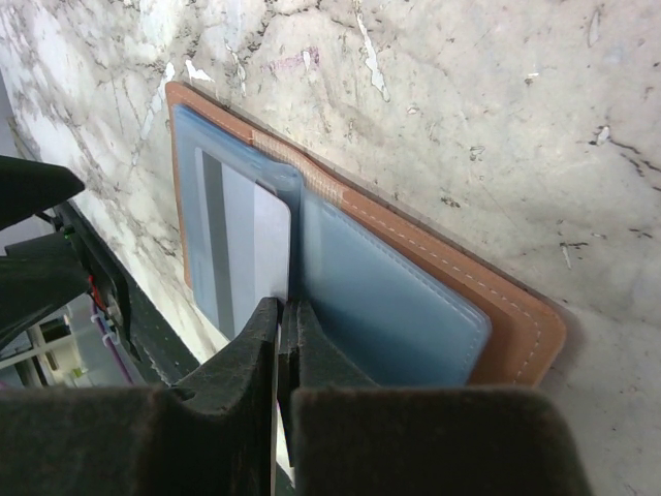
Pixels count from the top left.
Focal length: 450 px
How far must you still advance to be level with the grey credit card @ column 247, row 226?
1.9 cm from the fingertips.

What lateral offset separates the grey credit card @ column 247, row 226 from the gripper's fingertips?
Looks like 1.3 cm to the left.

